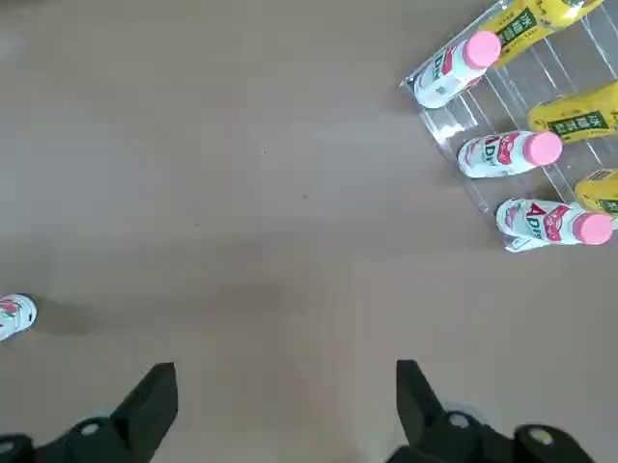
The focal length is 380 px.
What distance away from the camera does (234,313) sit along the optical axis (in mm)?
676

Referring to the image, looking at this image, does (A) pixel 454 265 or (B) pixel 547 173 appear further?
(A) pixel 454 265

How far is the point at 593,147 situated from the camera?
572mm

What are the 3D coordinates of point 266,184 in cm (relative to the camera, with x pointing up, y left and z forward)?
(8.3, 7.4, 64.4)

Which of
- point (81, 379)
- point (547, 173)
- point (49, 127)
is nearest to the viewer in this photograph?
point (547, 173)

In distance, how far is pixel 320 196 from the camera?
646mm

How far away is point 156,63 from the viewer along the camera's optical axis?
617 millimetres

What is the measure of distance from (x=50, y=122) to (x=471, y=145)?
69.9 centimetres

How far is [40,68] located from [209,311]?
1.635 ft

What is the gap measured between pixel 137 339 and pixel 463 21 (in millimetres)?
786

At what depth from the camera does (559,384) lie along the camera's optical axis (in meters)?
0.692

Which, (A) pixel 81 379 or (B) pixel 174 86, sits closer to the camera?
(B) pixel 174 86

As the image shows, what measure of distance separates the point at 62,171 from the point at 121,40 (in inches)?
9.60

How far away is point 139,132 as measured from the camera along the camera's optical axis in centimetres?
63.2

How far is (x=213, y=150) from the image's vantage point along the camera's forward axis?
2.087 ft

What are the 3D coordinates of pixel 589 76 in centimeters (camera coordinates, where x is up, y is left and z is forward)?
(22.9, -40.8, 54.2)

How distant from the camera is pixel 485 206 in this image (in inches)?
25.42

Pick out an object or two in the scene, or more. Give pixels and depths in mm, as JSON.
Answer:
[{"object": "bottle", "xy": [11, 317], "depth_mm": 616}]
